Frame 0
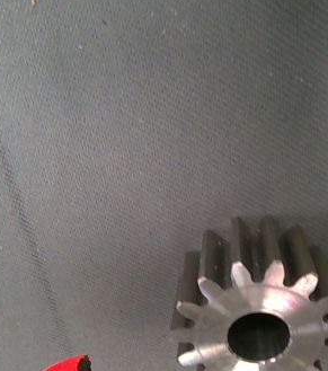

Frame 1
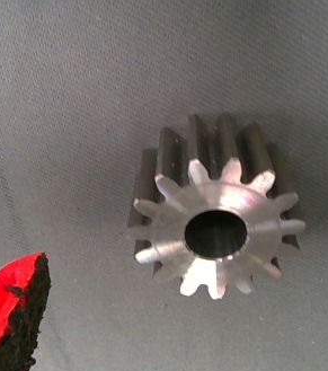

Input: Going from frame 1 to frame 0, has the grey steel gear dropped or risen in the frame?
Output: Dropped
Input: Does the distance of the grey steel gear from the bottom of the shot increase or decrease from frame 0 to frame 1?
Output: Increase
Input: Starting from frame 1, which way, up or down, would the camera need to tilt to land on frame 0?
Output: Up
